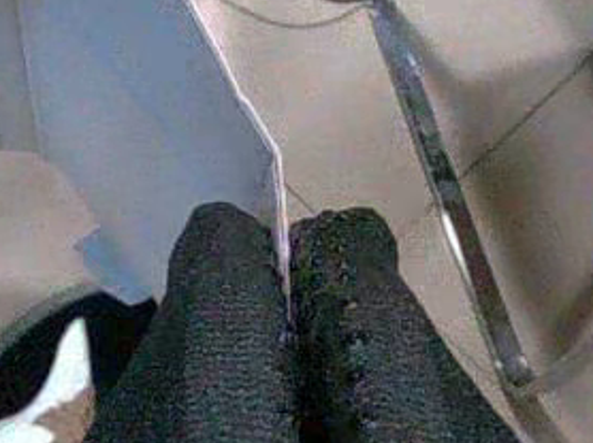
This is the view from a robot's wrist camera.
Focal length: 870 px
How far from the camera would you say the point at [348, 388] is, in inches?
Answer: roughly 2.6in
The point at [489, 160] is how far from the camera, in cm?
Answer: roughly 87.5cm
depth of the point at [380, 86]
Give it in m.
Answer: roughly 0.899m
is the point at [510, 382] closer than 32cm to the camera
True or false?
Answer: false
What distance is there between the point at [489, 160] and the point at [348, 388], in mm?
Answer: roughly 833mm
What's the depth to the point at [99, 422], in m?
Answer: roughly 0.073m
